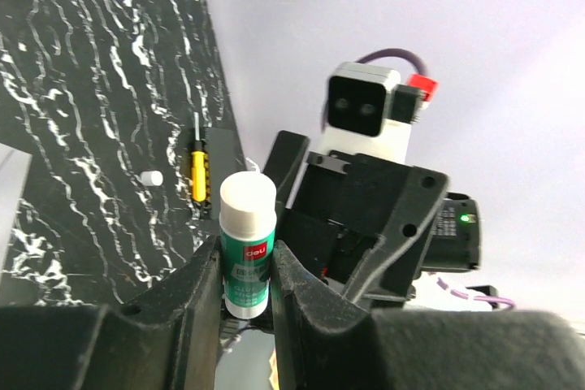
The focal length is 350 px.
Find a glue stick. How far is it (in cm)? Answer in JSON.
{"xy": [246, 190], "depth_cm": 11.2}
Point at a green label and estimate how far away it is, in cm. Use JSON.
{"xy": [246, 253], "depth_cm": 12.2}
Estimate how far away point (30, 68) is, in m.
0.335
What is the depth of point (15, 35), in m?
0.322
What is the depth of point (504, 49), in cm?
57.3
